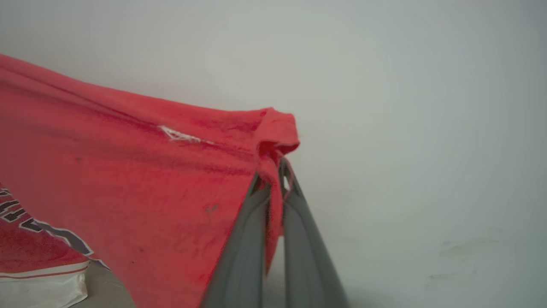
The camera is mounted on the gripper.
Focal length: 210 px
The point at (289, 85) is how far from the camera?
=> 23.0cm
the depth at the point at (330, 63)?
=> 21.6cm
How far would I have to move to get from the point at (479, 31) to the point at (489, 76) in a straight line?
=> 5.2cm
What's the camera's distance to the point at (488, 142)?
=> 24.1cm
